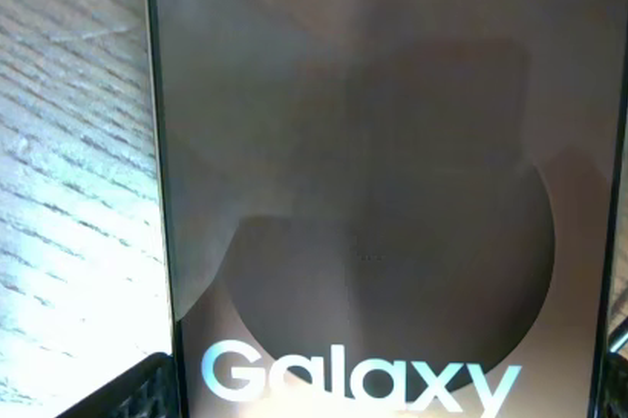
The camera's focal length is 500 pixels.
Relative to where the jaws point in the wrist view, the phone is fifty-nine millimetres up.
